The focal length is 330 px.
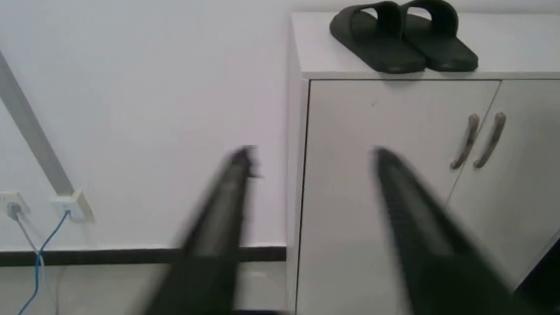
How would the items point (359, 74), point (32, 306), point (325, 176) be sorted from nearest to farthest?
point (359, 74), point (325, 176), point (32, 306)

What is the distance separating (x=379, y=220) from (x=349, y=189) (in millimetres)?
89

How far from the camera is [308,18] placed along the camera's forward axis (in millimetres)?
516

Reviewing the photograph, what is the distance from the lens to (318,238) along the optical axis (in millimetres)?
515

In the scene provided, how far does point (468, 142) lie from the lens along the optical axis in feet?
1.33

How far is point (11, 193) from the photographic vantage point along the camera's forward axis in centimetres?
74.1

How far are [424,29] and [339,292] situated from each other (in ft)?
1.57

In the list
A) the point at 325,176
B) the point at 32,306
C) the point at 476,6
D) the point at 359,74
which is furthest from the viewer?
the point at 32,306

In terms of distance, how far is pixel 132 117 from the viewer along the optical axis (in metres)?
0.65

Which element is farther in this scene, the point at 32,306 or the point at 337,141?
the point at 32,306

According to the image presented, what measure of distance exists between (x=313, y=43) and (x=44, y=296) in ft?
2.98

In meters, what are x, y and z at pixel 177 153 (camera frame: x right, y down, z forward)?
(-0.219, -0.008, 0.699)

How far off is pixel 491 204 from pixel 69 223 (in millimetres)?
900

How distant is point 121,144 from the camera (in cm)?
67.9

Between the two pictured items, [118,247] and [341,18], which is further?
[118,247]

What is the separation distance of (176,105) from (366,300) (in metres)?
0.54

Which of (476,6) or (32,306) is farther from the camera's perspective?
(32,306)

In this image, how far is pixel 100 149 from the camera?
0.68 meters

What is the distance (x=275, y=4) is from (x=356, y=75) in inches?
10.50

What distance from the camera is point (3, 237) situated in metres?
0.82

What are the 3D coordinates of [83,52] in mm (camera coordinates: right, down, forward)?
(-338, -180, 572)

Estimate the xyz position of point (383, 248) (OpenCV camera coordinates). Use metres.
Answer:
(0.172, 0.153, 0.545)

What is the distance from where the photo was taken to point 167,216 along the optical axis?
31.73 inches
